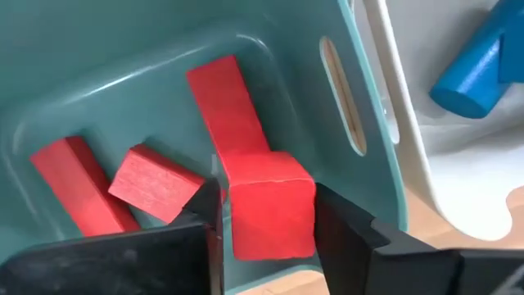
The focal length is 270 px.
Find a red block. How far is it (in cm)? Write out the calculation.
Location: (270, 206)
Edge pixels: (231, 208), (314, 203)
Size in the image = sqrt((314 - 231)**2 + (208 - 203)**2) = 83 px
Actual size ~ 2.8 cm
Distance = focal length * actual size / size in the image = 270 * 2.8 / 83 = 9.1 cm
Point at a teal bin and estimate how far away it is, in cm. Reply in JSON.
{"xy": [360, 78], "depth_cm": 8.5}
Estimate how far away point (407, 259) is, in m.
0.048
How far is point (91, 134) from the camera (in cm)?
15.9
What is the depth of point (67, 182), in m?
0.149
